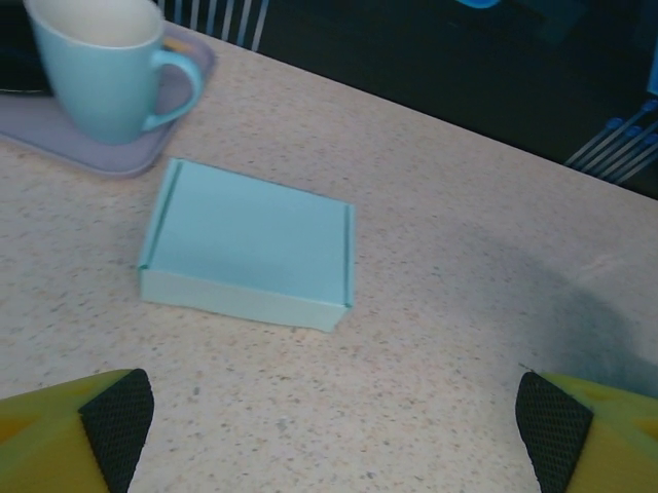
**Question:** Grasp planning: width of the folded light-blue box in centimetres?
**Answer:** Approximately 15.5 centimeters.

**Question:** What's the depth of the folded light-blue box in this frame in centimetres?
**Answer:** Approximately 29.6 centimeters.

